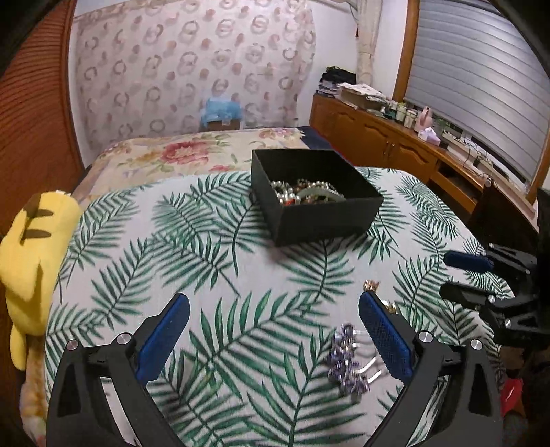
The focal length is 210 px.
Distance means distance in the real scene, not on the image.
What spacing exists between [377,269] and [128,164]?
44.71 inches

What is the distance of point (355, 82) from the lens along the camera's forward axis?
1640 millimetres

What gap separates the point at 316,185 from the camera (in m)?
0.292

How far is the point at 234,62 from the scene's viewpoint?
4.748ft

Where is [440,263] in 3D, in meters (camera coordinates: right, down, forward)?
(0.236, 0.042, 0.233)

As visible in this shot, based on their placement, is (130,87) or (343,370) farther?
(130,87)

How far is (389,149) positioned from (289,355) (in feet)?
5.195

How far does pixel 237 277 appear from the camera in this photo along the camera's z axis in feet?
0.633

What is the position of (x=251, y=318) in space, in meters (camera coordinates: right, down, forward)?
(-0.020, 0.070, 0.166)

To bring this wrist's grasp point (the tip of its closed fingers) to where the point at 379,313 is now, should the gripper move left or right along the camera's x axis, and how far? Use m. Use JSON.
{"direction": "right", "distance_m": 0.049}

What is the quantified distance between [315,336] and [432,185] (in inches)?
56.60

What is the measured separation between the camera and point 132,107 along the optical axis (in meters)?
1.336

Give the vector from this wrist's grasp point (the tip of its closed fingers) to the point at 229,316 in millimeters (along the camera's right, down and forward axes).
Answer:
(-38, 34, 34)

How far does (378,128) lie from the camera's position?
1.332 meters

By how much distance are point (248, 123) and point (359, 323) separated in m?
2.142

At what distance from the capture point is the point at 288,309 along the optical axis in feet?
0.575

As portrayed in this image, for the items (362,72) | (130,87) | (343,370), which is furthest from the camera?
(362,72)

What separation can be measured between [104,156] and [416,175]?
193.7 cm

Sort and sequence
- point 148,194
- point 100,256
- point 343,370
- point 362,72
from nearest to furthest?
point 343,370 < point 100,256 < point 148,194 < point 362,72

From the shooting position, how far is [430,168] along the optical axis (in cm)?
102.5

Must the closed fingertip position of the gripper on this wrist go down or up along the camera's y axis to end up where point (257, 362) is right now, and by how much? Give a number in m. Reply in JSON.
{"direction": "down", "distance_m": 0.063}

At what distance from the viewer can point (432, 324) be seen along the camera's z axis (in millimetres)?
167

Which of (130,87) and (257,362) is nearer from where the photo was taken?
(257,362)

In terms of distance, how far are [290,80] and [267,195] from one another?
211.6 cm

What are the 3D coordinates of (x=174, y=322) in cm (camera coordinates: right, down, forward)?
(-4.8, 4.2, 8.6)

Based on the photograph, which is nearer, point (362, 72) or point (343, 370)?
point (343, 370)

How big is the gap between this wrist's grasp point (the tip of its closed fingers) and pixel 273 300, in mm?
55
